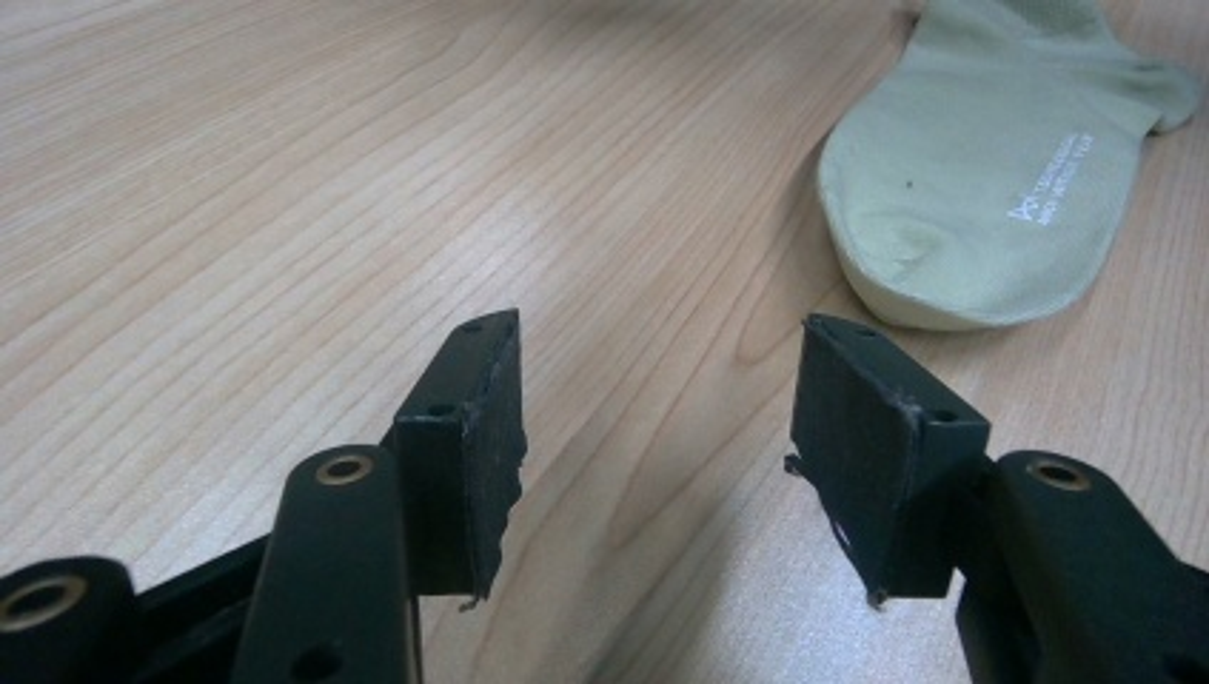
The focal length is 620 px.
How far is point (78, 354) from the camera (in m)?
0.124
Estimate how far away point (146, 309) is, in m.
0.132
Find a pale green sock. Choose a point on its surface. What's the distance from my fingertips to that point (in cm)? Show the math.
Where the fingertips would meet: pixel (657, 383), depth ≈ 11.4 cm
Pale green sock: pixel (979, 163), depth ≈ 18.1 cm
Forward = object depth - fingertip depth = 18.1 - 11.4 = 6.7 cm
Right of the fingertips ≈ 10.0 cm
Down from the fingertips ≈ -6.0 cm
Total distance = √(forward² + right² + down²) = √(6.7² + 10.0² + (-6.0)²) = 13.4 cm
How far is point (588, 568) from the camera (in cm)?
11.2
